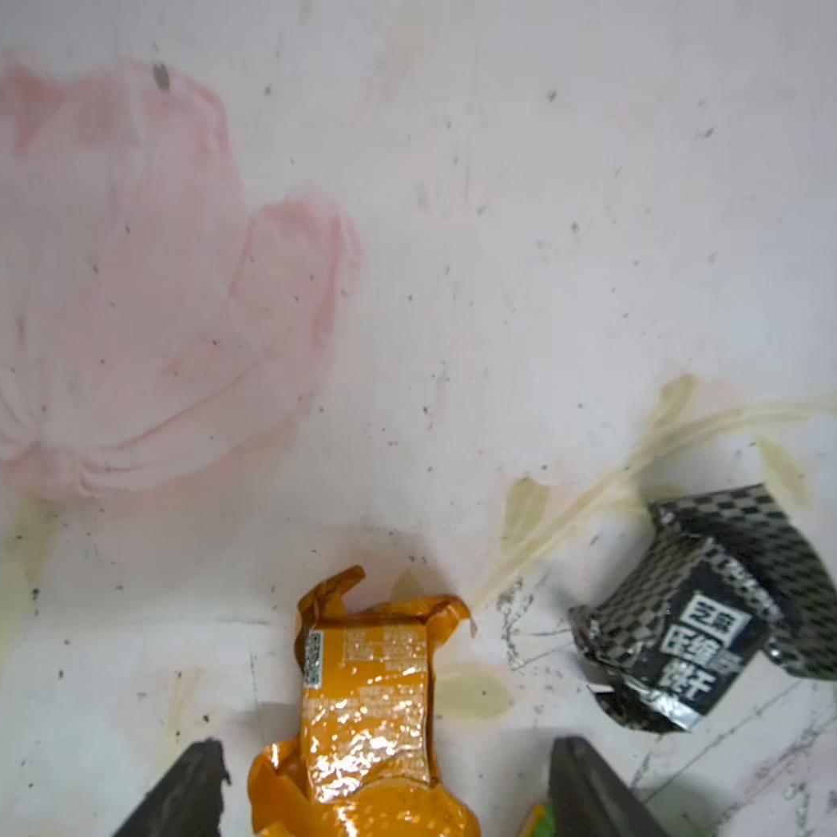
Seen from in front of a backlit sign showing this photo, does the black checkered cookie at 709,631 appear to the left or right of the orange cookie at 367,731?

right

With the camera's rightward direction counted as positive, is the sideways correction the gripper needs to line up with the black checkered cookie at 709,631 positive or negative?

positive

